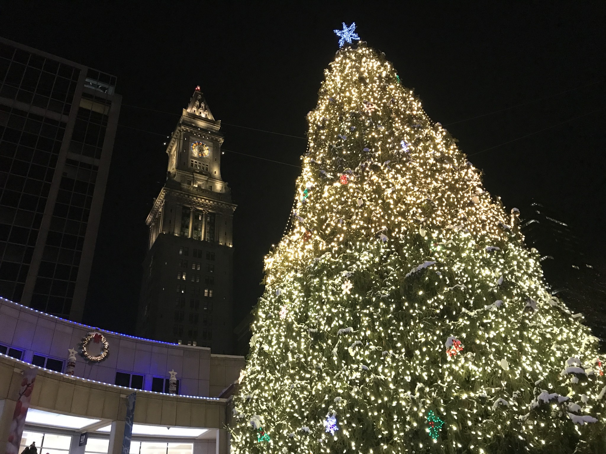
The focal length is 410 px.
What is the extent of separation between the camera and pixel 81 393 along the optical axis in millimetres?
16500

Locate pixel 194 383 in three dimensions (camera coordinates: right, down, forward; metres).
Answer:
(-5.61, 8.11, 21.12)

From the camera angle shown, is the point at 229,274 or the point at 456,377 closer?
the point at 456,377

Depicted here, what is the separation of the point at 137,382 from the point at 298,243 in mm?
14035

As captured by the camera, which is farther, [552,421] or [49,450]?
[49,450]

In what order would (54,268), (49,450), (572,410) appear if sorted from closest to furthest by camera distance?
(572,410) < (49,450) < (54,268)

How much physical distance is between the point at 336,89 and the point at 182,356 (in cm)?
1610

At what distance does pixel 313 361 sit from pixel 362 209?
3.74 m

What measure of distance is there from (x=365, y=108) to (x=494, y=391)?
7826 millimetres

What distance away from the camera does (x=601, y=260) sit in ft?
92.2

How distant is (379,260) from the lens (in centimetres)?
909

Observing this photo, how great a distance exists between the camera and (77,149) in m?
46.9

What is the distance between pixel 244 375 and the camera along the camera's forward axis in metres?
11.1

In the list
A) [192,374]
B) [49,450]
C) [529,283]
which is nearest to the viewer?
[529,283]

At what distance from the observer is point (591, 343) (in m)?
9.88

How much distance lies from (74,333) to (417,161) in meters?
17.4

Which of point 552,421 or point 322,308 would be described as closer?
point 552,421

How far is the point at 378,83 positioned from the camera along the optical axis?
482 inches

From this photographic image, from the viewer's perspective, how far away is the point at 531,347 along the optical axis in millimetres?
7727

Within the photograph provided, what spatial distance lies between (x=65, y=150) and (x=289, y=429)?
46164 millimetres

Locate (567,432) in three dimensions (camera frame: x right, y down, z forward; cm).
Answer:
(437, 341, 675)

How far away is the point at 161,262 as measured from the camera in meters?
71.6

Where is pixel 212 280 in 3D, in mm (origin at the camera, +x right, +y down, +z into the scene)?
(-16222, 9627, 72750)
